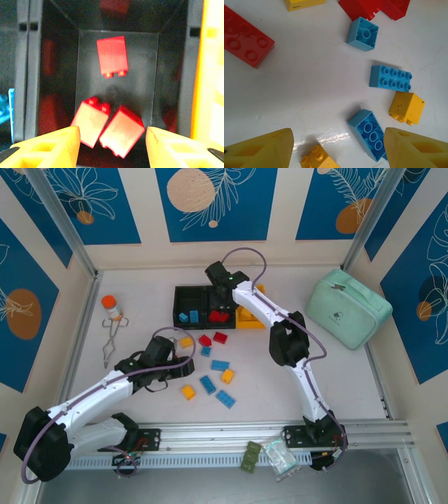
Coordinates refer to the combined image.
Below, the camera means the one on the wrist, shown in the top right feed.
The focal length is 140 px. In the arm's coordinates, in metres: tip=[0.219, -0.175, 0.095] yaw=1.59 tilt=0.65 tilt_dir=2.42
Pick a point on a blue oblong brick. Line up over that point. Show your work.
Blue oblong brick: at (369, 133)
Where the gripper would land: (308, 114)
Error right in the picture ≈ 0.075 m
Error up in the picture ≈ -0.029 m
Picture right, in the arm's axes = (cos(yaw), sin(yaw)) = (cos(1.59), sin(1.59)) = (-0.019, 1.000)
Picture up, in the arm's axes = (-sin(yaw), cos(yaw)) = (-1.000, -0.019)
Move = error right · picture right + error up · picture up = 0.075 · (-0.019, 1.000) + (-0.029) · (-1.000, -0.019) = (0.028, 0.076) m
Target = tip + move = (0.219, -0.175) + (0.028, 0.076) = (0.247, -0.099) m
Length of the move = √(0.028² + 0.076²) = 0.081 m
Lined up already (within 0.02 m)? 0.081 ≥ 0.02, so no
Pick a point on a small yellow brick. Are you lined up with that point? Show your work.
Small yellow brick: at (316, 157)
Where the gripper would land: (308, 114)
Error right in the picture ≈ 0.003 m
Error up in the picture ≈ -0.043 m
Picture right, in the arm's axes = (cos(yaw), sin(yaw)) = (cos(1.59), sin(1.59)) = (-0.019, 1.000)
Picture up, in the arm's axes = (-sin(yaw), cos(yaw)) = (-1.000, -0.019)
Move = error right · picture right + error up · picture up = 0.003 · (-0.019, 1.000) + (-0.043) · (-1.000, -0.019) = (0.043, 0.004) m
Target = tip + move = (0.219, -0.175) + (0.043, 0.004) = (0.262, -0.171) m
Length of the move = √(0.043² + 0.004²) = 0.043 m
Lined up (within 0.02 m)? 0.043 ≥ 0.02, so no
